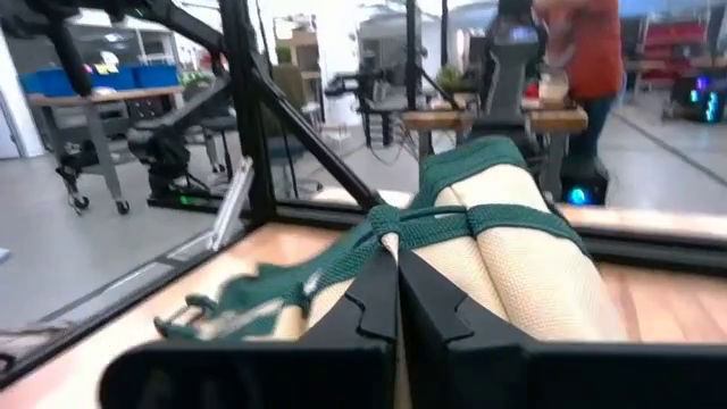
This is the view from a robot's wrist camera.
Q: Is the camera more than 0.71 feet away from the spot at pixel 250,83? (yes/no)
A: Yes.
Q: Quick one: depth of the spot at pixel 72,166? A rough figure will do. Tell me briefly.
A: 11 feet or so.
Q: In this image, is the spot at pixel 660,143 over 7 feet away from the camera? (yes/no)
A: Yes.
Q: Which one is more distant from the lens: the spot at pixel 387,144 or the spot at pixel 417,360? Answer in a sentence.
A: The spot at pixel 387,144 is further away.
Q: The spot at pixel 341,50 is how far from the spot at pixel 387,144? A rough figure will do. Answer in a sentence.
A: My estimate is 9 feet.
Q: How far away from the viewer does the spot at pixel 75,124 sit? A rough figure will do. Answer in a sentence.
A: I'd estimate 11 feet.
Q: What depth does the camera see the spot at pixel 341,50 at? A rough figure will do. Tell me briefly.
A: Approximately 14 feet.
